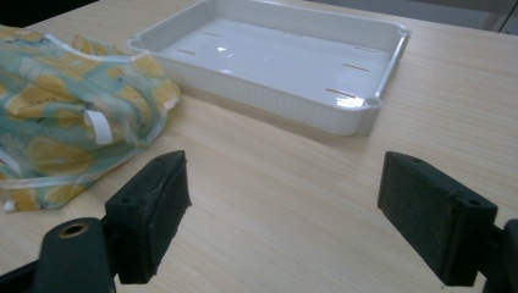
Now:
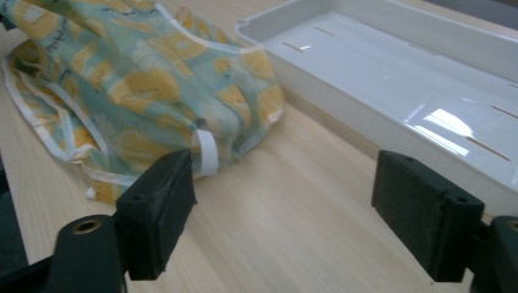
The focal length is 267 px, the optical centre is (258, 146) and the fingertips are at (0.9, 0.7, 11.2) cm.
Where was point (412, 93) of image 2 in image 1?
[286, 67]
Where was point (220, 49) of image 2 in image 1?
[112, 60]
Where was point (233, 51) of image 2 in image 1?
[125, 60]
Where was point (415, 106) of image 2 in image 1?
[289, 76]
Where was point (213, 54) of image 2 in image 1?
[106, 65]
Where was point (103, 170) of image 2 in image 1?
[15, 178]
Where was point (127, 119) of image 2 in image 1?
[32, 129]
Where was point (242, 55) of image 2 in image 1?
[133, 62]
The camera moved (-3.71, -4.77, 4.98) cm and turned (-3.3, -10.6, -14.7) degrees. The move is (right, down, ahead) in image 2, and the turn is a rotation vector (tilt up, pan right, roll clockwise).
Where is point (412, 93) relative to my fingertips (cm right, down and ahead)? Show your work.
Same point in image 1: (286, 67)
Lens distortion: small
With the camera's turn undone = (286, 67) rotated by (3.3, 10.6, 14.7) degrees = (361, 63)
Disparity in x = 361 - 412 = -51 px
Pixels from centre = 361 - 258 = 103 px
Depth = (focal length * move right - pixels from centre * move ahead) / disparity = (267 * (-3.71) - 103 * 4.98) / (-51) = (-990.57 - 512.94) / (-51) = -1503.51 / (-51) = 29.5 cm
Right of the camera ~ 17.2 cm
Down from the camera ~ -5.9 cm
From the fingertips = (right, down, depth) - fingertips = (17.2, -5.9, 29.5) - (0.9, 0.7, 11.2) = (16.3, -6.6, 18.3) cm
Between the fingers? no
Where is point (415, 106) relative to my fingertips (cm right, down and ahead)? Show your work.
Same point in image 1: (289, 76)
Lens distortion: small
With the camera's turn undone = (289, 76) rotated by (3.3, 10.6, 14.7) degrees = (361, 73)
Disparity in x = 361 - 415 = -54 px
Pixels from centre = 361 - 258 = 103 px
Depth = (focal length * move right - pixels from centre * move ahead) / disparity = (267 * (-3.71) - 103 * 4.98) / (-54) = (-990.57 - 512.94) / (-54) = -1503.51 / (-54) = 27.8 cm
Right of the camera ~ 16.6 cm
Down from the camera ~ -4.2 cm
From the fingertips = (right, down, depth) - fingertips = (16.6, -4.2, 27.8) - (0.9, 0.7, 11.2) = (15.7, -4.9, 16.6) cm
Between the fingers? no
